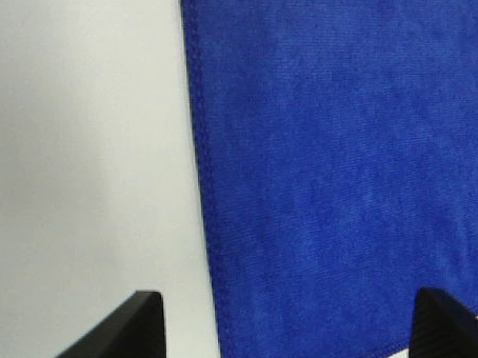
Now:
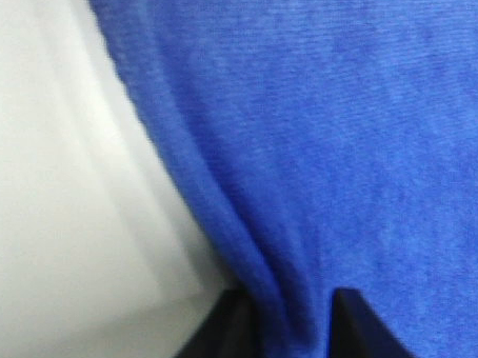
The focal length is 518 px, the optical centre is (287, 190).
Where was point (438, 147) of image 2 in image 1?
[400, 146]
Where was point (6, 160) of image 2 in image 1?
[169, 121]
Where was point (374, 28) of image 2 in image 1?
[356, 69]
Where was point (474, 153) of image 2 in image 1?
[425, 153]
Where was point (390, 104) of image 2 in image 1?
[367, 115]
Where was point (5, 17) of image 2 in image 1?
[174, 52]
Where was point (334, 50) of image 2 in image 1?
[333, 80]
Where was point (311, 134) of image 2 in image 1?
[320, 126]
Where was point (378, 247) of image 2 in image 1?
[362, 205]
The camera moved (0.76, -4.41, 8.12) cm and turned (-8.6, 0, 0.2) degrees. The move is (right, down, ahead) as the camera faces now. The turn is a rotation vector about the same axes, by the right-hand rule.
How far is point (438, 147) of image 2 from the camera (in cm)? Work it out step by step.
Match in image 1: (400, 146)
Lens distortion: small
With the camera's turn undone = (400, 146) rotated by (8.6, 0, -0.2) degrees = (402, 66)
Parallax in y = 66 - 147 = -81 px
Pixels from centre = 66 - 190 = -124 px
Depth = (focal length × move down - pixels from centre × move ahead) / parallax = (518 × (-4.41) - (-124) × 8.12) / (-81) = (-2284.38 - (-1006.88)) / (-81) = -1277.5 / (-81) = 15.8 cm
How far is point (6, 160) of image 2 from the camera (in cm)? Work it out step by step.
Match in image 1: (169, 121)
Lens distortion: small
With the camera's turn undone = (169, 121) rotated by (8.6, 0, -0.2) degrees = (165, 40)
Parallax in x = 165 - 6 = 159 px
Pixels from centre = 165 - 287 = -122 px
Depth = (focal length × move right - pixels from centre × move ahead) / parallax = (518 × 0.76 - (-122) × 8.12) / 159 = (393.68 - (-990.64)) / 159 = 1384.32 / 159 = 8.7 cm
